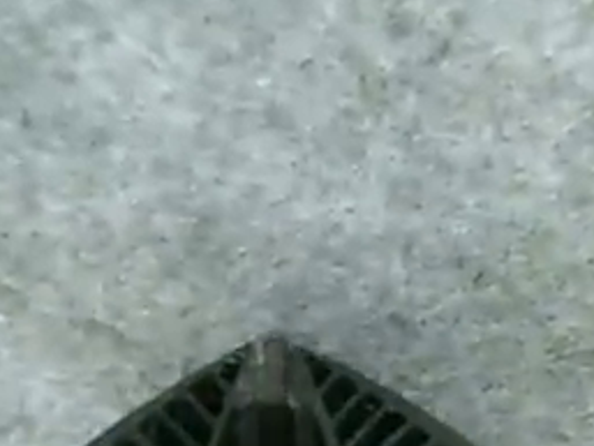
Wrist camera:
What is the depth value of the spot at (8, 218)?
12 cm.
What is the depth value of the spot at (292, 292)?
12 cm.
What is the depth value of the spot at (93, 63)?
11 cm.
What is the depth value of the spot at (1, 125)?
11 cm.
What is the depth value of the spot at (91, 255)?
12 cm.
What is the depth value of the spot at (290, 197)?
12 cm.
